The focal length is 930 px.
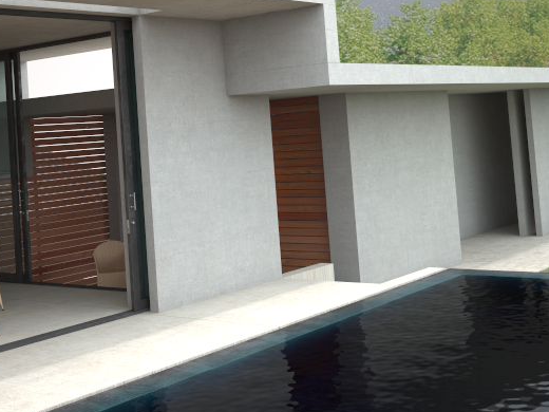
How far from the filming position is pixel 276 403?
6.83 meters

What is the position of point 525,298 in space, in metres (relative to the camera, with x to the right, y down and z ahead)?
(2.57, 0.92, 9.99)

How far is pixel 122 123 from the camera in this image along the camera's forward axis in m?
10.2

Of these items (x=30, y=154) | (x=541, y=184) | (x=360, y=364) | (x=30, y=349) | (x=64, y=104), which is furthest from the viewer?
(x=541, y=184)

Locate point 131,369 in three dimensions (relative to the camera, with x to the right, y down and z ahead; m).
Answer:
(-1.20, 1.34, 7.99)

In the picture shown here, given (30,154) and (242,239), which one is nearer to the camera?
(242,239)

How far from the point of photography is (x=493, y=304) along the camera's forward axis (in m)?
9.76

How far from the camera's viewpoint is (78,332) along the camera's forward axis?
961cm

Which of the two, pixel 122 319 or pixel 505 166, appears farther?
pixel 505 166

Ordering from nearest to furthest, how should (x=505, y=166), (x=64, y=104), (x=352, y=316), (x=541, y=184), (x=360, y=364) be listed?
1. (x=360, y=364)
2. (x=352, y=316)
3. (x=64, y=104)
4. (x=541, y=184)
5. (x=505, y=166)

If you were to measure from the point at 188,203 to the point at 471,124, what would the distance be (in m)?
11.1

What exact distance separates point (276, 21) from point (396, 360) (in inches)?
180

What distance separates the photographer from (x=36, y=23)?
10.2 metres

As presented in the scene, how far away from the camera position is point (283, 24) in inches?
421

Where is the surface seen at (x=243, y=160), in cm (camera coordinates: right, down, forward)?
(-39, -57, 1158)

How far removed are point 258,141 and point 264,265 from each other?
1555 millimetres

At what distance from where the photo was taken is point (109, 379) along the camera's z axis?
7695 mm

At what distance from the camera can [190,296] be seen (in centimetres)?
1079

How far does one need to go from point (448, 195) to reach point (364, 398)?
965 centimetres

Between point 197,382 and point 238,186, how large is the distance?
4.32 meters

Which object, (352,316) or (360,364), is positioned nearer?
(360,364)

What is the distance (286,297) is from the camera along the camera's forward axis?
10827mm

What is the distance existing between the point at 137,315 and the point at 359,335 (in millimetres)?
2723
